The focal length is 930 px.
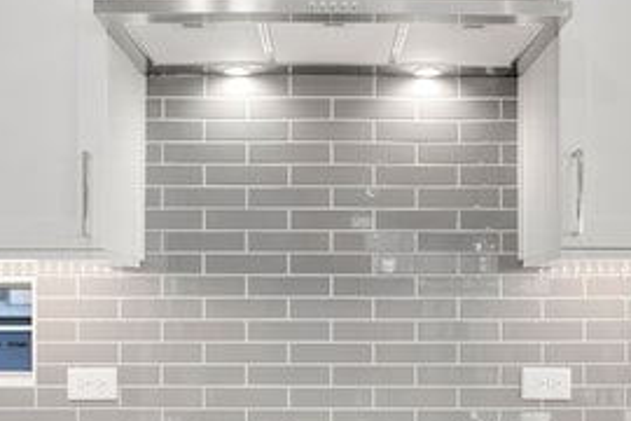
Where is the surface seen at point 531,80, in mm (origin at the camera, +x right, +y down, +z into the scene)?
(533, -315, 2333)

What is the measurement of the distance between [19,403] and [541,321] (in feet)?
4.52

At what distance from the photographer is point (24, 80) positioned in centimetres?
210

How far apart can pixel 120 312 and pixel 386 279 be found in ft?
2.30

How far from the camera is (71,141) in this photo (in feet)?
6.84

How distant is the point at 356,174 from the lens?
96.9 inches

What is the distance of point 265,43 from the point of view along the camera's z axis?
224 cm

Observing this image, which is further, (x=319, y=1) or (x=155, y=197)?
(x=155, y=197)

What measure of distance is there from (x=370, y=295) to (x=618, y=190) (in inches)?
27.5

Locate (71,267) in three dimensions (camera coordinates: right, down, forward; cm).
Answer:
(-63, 15, 243)

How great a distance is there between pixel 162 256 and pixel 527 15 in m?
1.09

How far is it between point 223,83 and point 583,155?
957 millimetres

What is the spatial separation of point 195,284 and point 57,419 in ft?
1.65

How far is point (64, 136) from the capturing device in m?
2.09

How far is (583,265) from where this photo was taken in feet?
7.94

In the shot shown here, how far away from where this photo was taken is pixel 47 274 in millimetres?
2437

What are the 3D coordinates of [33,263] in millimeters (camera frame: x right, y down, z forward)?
(-717, 137, 2388)

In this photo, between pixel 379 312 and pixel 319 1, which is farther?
pixel 379 312

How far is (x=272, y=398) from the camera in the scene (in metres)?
2.40

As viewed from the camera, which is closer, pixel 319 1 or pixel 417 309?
pixel 319 1

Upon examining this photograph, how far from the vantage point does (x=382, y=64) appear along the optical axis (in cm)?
245
